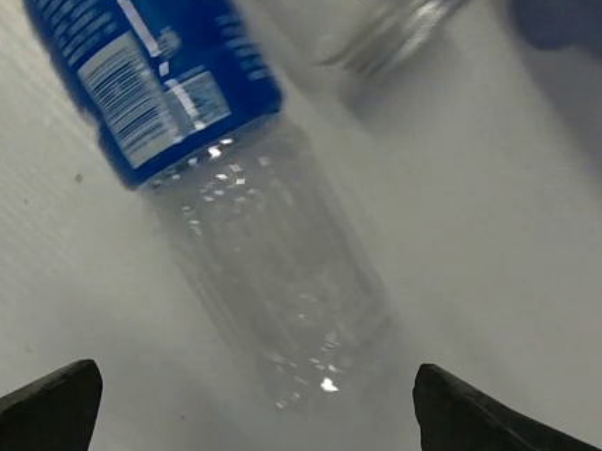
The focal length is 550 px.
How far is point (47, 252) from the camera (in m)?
0.224
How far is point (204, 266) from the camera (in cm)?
23.5
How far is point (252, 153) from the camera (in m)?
0.229
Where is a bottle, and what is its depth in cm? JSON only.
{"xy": [155, 55], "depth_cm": 16.0}
